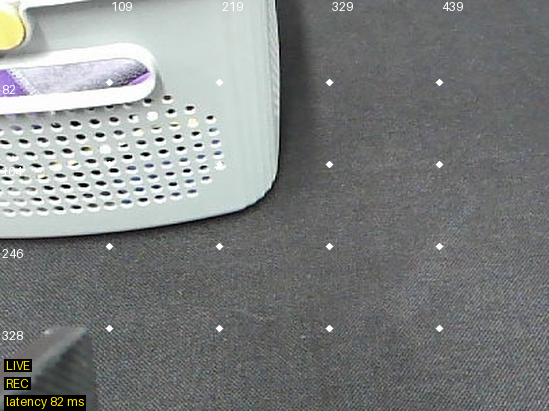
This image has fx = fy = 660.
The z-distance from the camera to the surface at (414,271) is 15.8 in.
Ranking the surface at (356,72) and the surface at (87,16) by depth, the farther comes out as the surface at (356,72).
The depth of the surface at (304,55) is 21.3 in.
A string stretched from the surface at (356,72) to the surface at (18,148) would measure 10.4 in.
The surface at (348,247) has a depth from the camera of 16.4 in.
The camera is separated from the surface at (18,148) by 14.4 in.
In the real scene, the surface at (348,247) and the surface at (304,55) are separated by 7.7 in, point to point.
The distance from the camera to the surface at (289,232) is 16.8 in.
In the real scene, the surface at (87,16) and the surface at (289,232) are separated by 7.3 in, point to point.
